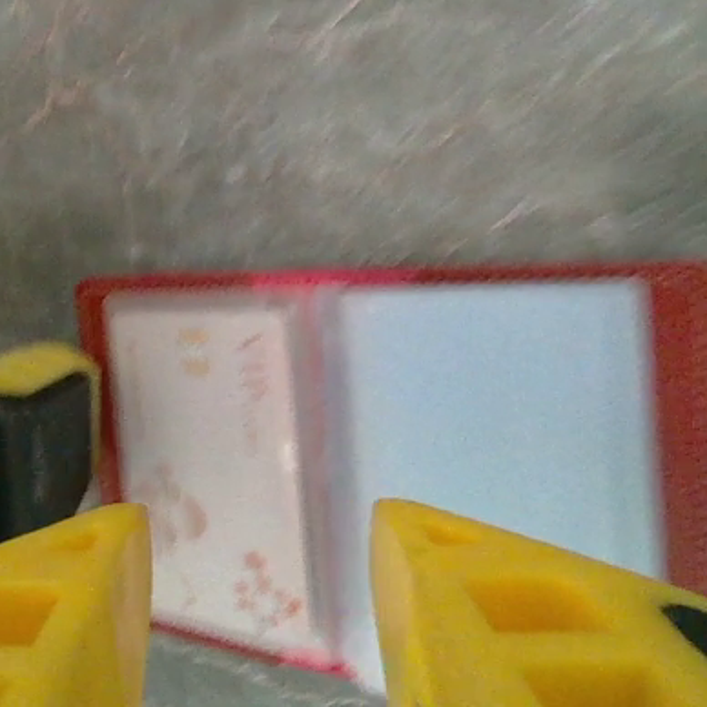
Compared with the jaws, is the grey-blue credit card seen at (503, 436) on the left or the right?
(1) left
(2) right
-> 2
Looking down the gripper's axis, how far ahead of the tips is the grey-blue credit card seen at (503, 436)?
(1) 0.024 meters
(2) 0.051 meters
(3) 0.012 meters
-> 2
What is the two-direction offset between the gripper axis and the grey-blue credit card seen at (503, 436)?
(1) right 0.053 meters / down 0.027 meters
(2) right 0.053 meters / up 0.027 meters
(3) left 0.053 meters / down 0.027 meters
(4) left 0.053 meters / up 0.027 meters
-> 1
